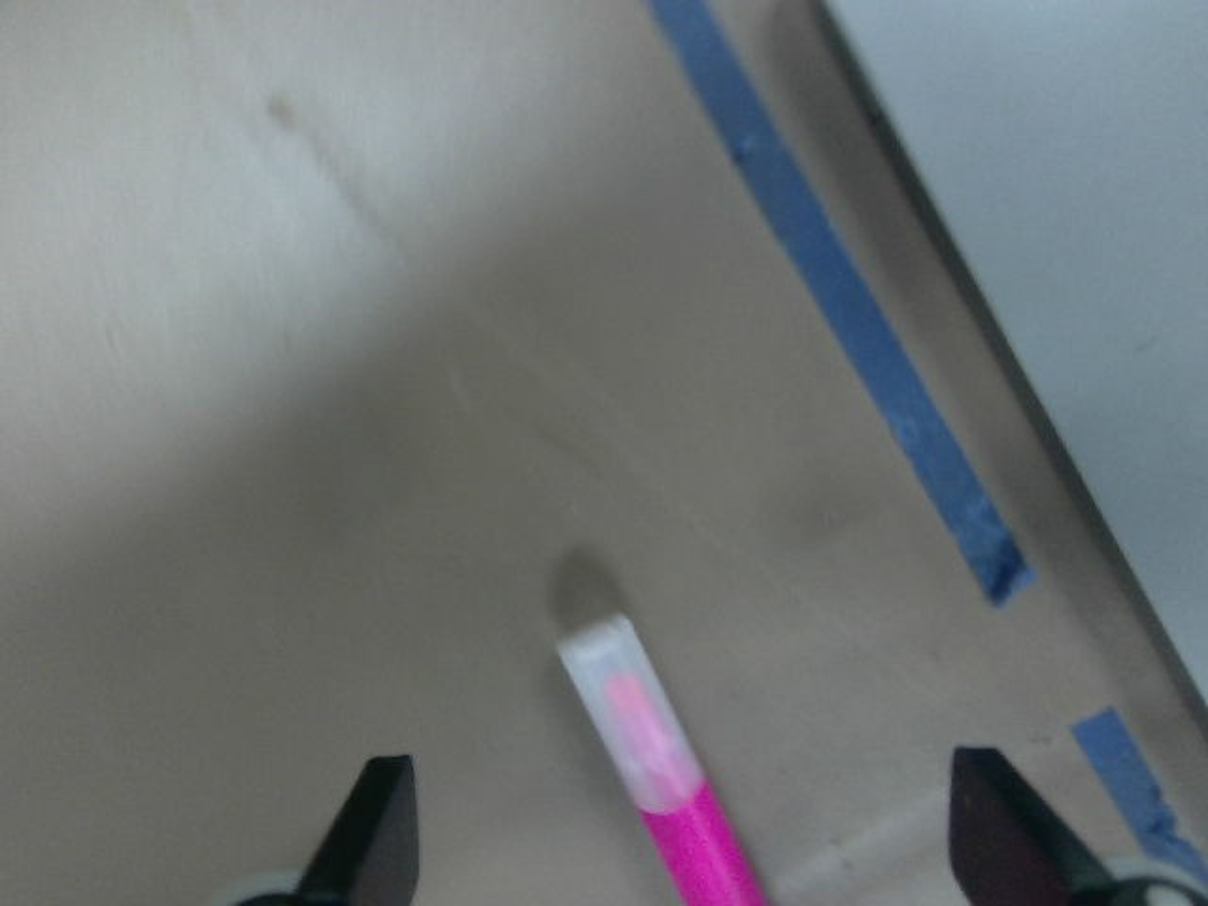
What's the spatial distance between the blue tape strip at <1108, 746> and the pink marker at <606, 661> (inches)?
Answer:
4.3 in
